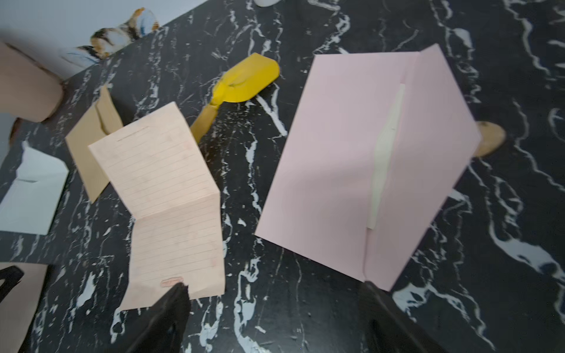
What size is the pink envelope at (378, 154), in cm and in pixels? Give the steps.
Real size ≈ 22.2 cm
Endpoints: (339, 271), (413, 52)
Size in the image = √((413 − 339)² + (271 − 52)²) = 231 px
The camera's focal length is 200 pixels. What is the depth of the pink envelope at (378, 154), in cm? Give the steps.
Depth = focal length × real size ÷ size in the image = 200 × 22.2 ÷ 231 = 19.2 cm
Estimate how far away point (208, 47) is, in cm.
34.4
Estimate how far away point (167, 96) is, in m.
0.342
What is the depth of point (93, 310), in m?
0.257
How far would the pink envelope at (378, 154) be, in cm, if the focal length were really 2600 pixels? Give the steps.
Depth = focal length × real size ÷ size in the image = 2600 × 22.2 ÷ 231 = 249.9 cm
